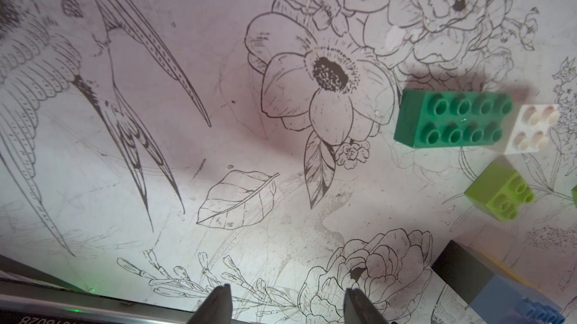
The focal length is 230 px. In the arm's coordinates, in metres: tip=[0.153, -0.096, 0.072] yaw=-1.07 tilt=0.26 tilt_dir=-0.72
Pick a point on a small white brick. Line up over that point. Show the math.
Small white brick: pixel (526, 124)
Where the gripper would land: (267, 214)
Error right in the image ≈ 0.171 m
Error up in the image ≈ 0.055 m
Image right, in the arm's axes = (cos(yaw), sin(yaw)) = (cos(-1.07), sin(-1.07)) = (0.480, -0.877)
Image up, in the arm's axes = (-sin(yaw), cos(yaw)) = (0.877, 0.480)
Move = error right × image right + error up × image up = 0.171 × (0.480, -0.877) + 0.055 × (0.877, 0.480) = (0.130, -0.124) m
New position = tip + move = (0.153, -0.096) + (0.130, -0.124) = (0.283, -0.220) m
Distance to move = √(0.130² + (-0.124)²) = 0.180 m
Lined up to begin with (within 0.02 m)? 0.180 ≥ 0.02, so no
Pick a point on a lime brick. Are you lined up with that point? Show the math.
Lime brick: pixel (499, 191)
Where the gripper would land: (267, 214)
Error right in the image ≈ 0.175 m
Error up in the image ≈ 0.006 m
Image right, in the arm's axes = (cos(yaw), sin(yaw)) = (cos(-1.07), sin(-1.07)) = (0.480, -0.877)
Image up, in the arm's axes = (-sin(yaw), cos(yaw)) = (0.877, 0.480)
Move = error right × image right + error up × image up = 0.175 × (0.480, -0.877) + 0.006 × (0.877, 0.480) = (0.089, -0.151) m
New position = tip + move = (0.153, -0.096) + (0.089, -0.151) = (0.242, -0.247) m
Distance to move = √(0.089² + (-0.151)²) = 0.175 m
Lined up (within 0.02 m)? 0.175 ≥ 0.02, so no
